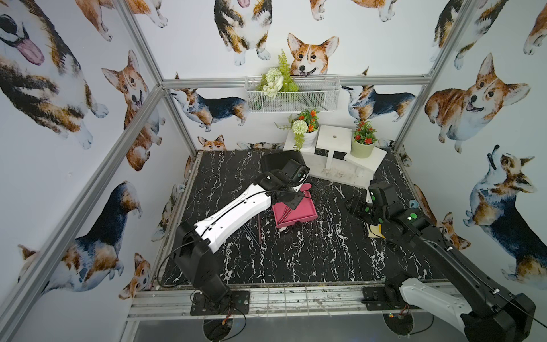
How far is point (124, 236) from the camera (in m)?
0.718
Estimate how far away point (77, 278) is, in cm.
56.1
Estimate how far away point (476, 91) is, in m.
0.759
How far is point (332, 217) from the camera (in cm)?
97.0
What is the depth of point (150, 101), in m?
0.843
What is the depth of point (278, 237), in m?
0.911
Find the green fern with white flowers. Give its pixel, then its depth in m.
(278, 79), 0.797 m
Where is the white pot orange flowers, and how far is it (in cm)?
(304, 126), 88.2 cm
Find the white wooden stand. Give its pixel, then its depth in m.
(331, 158), 1.076 m
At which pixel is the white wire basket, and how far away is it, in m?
(313, 90), 0.956 m
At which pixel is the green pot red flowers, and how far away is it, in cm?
(363, 139), 91.1 cm
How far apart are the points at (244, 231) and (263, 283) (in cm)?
22.4
